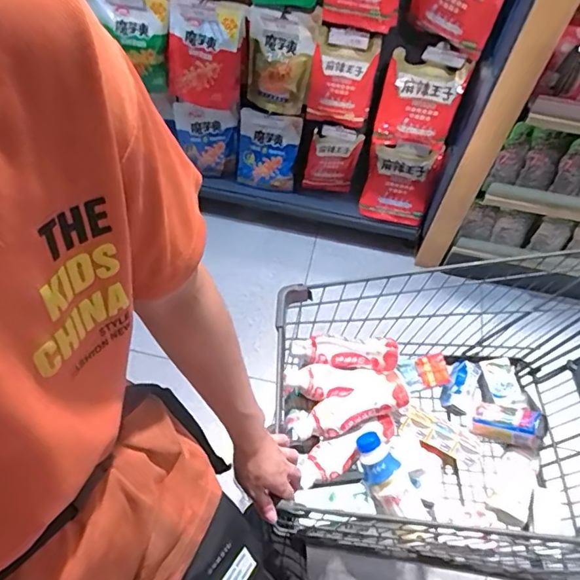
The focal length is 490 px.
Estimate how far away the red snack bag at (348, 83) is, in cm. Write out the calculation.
Opposite edges: (352, 29), (333, 122)
Actual size ≈ 27.1 cm
Size in pixels = √((352 - 333)² + (122 - 29)²) = 95 px
Depth = focal length · actual size / size in pixels = 490 · 27.1 / 95 = 139.8 cm
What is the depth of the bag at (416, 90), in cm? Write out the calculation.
Opposite edges: (402, 47), (377, 144)
Actual size ≈ 28.7 cm
Size in pixels = √((402 - 377)² + (144 - 47)²) = 100 px
Depth = focal length · actual size / size in pixels = 490 · 28.7 / 100 = 140.6 cm
